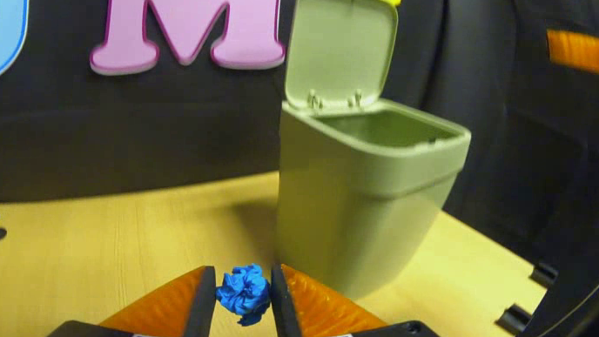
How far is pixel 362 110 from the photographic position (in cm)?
42.4

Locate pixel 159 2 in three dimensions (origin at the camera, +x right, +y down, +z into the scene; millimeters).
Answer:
(-203, -293, 318)

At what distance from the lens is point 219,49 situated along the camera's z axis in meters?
0.424

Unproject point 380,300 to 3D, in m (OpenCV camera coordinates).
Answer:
(0.137, 0.232, 0.379)

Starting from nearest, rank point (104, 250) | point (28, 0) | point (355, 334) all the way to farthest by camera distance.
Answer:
point (355, 334) → point (28, 0) → point (104, 250)

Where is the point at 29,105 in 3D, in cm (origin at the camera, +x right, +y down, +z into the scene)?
(-43.2, -10.9, 28.2)

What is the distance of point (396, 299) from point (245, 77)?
512mm

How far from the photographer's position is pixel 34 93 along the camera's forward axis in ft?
0.910

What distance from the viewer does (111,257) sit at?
366mm

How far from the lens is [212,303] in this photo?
113mm

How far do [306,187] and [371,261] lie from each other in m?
0.131

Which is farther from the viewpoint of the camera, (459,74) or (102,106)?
(459,74)

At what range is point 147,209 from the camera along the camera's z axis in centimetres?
50.2

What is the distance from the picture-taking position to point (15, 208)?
365mm

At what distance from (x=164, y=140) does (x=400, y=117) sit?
0.420m

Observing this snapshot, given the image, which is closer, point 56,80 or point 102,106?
point 56,80

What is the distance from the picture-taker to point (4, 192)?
33.3cm

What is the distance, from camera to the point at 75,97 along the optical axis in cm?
32.8

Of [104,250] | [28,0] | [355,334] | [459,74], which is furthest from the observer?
[459,74]

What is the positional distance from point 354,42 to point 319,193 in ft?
0.823

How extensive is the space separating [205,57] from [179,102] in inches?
4.06

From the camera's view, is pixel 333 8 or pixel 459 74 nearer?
pixel 333 8

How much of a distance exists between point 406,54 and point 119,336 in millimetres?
842
